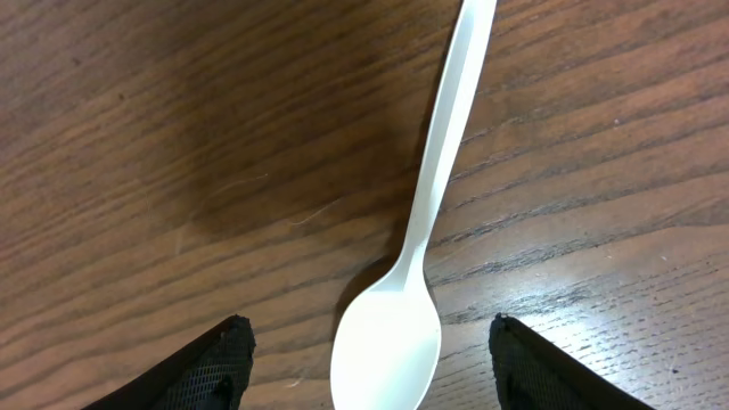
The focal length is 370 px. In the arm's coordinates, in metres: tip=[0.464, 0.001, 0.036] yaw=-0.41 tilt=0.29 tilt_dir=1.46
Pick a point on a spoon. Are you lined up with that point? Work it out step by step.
Spoon: at (385, 352)
Spot straight below the gripper: (373, 284)
Error right in the picture: about 0.004 m
Error up in the picture: about -0.024 m
Picture right, in the arm's axes = (cos(yaw), sin(yaw)) = (cos(-0.41), sin(-0.41)) = (0.917, -0.399)
Picture up, in the arm's axes = (-sin(yaw), cos(yaw)) = (0.399, 0.917)
Move = error right * picture right + error up * picture up = 0.004 * (0.917, -0.399) + (-0.024) * (0.399, 0.917) = (-0.006, -0.024) m
Target = tip + move = (0.464, 0.001) + (-0.006, -0.024) = (0.458, -0.023) m
Distance to move = sqrt((-0.006)^2 + (-0.024)^2) = 0.025 m
Lined up (within 0.02 m)? 0.025 >= 0.02, so no
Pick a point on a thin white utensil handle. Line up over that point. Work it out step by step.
Thin white utensil handle: at (464, 60)
Spot straight below the gripper: (373, 284)
Error right in the picture: about 0.028 m
Error up in the picture: about 0.076 m
Picture right, in the arm's axes = (cos(yaw), sin(yaw)) = (cos(-0.41), sin(-0.41)) = (0.917, -0.399)
Picture up, in the arm's axes = (-sin(yaw), cos(yaw)) = (0.399, 0.917)
Move = error right * picture right + error up * picture up = 0.028 * (0.917, -0.399) + 0.076 * (0.399, 0.917) = (0.056, 0.059) m
Target = tip + move = (0.464, 0.001) + (0.056, 0.059) = (0.520, 0.060) m
Distance to move = sqrt(0.056^2 + 0.059^2) = 0.081 m
Lined up already (within 0.02 m)? 0.081 >= 0.02, so no
